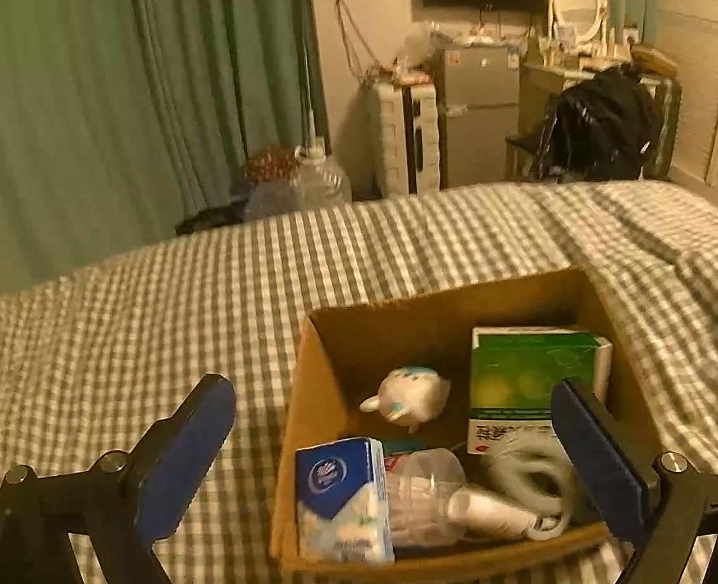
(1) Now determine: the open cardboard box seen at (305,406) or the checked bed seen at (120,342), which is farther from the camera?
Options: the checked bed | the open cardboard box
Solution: the checked bed
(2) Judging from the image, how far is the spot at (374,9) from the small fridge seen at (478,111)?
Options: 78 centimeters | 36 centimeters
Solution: 78 centimeters
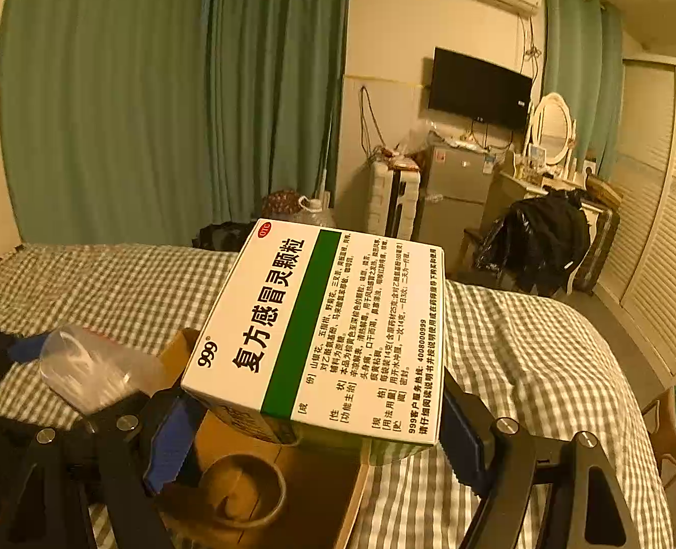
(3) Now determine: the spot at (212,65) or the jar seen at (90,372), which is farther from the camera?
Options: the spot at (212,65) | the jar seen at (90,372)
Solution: the spot at (212,65)
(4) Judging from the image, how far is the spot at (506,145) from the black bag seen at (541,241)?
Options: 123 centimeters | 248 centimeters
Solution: 123 centimeters
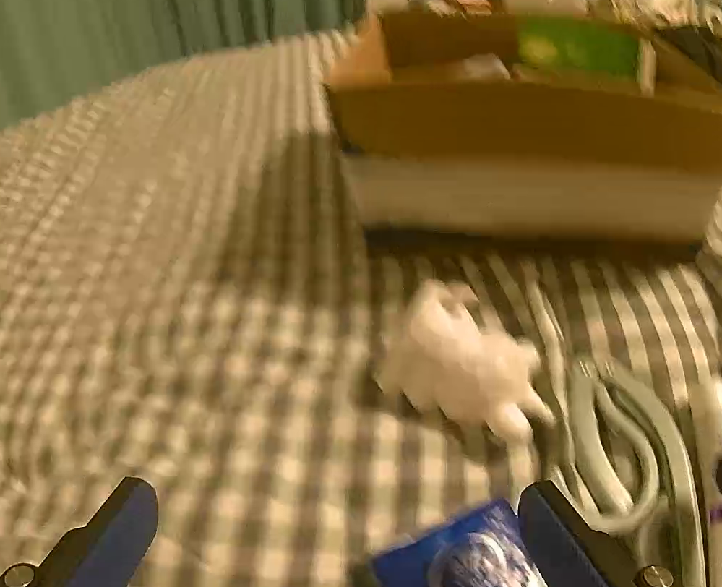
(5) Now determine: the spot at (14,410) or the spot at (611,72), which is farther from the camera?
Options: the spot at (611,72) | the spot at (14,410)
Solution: the spot at (611,72)
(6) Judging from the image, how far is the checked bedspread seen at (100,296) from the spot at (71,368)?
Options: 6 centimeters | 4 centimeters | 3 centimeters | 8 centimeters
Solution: 6 centimeters
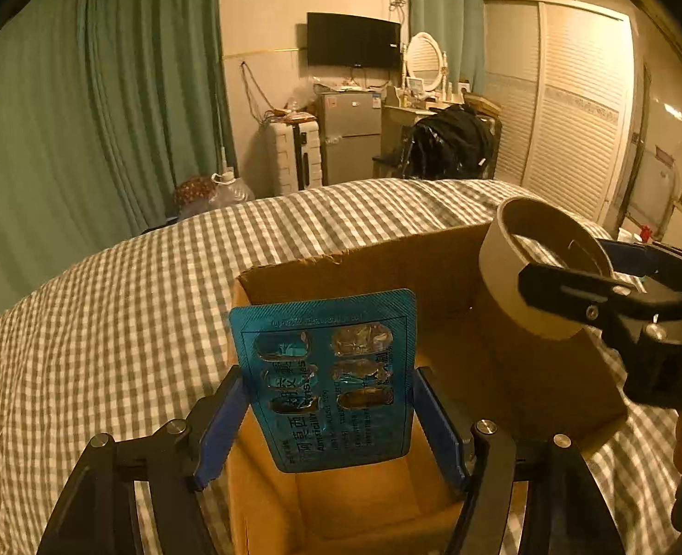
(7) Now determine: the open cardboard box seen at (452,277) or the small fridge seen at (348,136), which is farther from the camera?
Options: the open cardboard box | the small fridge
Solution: the small fridge
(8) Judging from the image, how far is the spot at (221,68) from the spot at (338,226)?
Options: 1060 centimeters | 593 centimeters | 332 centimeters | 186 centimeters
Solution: 186 centimeters
